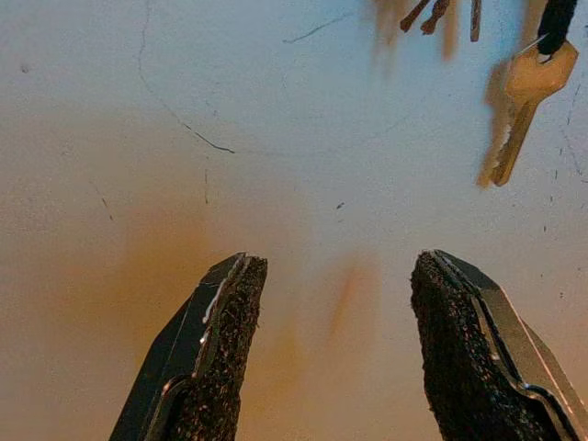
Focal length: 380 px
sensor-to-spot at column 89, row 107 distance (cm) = 10.3
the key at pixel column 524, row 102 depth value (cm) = 13.1
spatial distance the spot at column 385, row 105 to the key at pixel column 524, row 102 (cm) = 5.1
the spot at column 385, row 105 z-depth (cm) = 12.4
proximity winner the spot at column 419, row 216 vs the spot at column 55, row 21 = spot at column 55, row 21
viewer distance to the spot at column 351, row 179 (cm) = 13.4
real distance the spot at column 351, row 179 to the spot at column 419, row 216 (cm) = 3.5
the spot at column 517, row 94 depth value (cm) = 12.8
